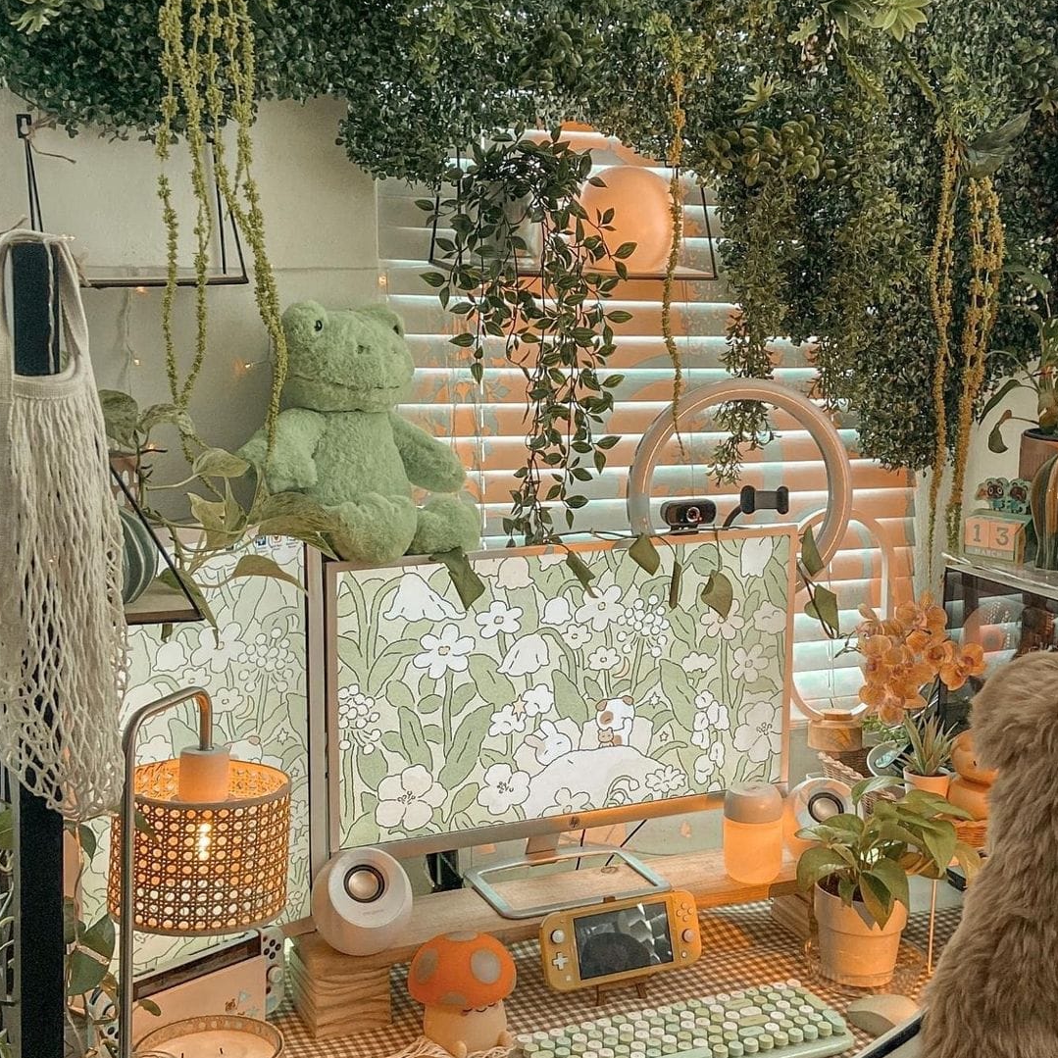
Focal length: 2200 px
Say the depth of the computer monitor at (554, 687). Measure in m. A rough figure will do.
2.3

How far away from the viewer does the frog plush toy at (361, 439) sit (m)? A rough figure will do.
2.2

